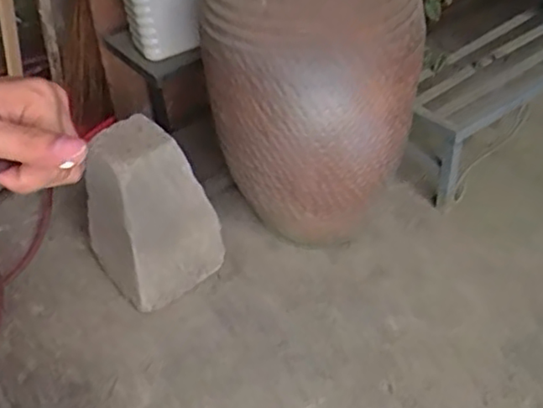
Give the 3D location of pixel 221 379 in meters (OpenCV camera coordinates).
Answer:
(-0.087, 0.303, 1.099)

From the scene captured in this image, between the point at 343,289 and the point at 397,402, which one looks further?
the point at 343,289

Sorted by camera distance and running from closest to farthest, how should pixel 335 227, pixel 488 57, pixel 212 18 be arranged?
pixel 212 18
pixel 335 227
pixel 488 57

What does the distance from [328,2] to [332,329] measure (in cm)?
56.1

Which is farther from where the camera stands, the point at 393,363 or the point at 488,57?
the point at 488,57

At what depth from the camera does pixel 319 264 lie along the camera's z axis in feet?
4.12

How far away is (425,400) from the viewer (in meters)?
1.05

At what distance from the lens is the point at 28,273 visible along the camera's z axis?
48.88 inches

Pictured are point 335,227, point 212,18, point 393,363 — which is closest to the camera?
point 212,18

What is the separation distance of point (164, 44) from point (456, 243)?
2.215ft

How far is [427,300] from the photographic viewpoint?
117.3cm

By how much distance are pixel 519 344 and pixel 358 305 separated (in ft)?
0.94

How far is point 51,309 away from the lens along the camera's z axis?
119.1cm

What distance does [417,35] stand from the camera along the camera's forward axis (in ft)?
3.26

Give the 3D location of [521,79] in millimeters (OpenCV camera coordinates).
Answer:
(593, -296, 1532)

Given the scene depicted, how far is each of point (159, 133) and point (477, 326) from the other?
657 millimetres

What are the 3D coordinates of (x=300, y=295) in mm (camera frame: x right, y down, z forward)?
(54, 172, 1208)

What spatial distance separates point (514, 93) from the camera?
1.53 meters

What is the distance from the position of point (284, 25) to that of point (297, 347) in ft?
1.79

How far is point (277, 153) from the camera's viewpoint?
3.502ft

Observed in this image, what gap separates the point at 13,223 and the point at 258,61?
2.335ft

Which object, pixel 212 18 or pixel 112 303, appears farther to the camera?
pixel 112 303

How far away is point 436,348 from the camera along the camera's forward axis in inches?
43.99
